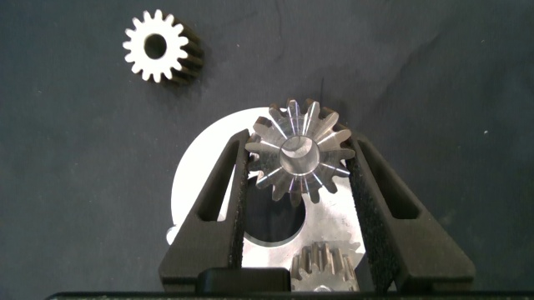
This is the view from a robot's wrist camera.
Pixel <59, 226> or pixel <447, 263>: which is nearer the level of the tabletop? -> It's pixel <59, 226>.
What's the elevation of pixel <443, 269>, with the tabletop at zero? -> It's 4.6 inches up.
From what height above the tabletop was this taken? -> The camera is at 7.1 inches.
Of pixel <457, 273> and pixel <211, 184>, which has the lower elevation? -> Pixel <211, 184> is lower.
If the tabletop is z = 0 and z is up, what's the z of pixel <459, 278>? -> Its height is 4.6 inches.
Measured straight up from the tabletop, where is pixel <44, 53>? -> Its height is 0.0 inches.
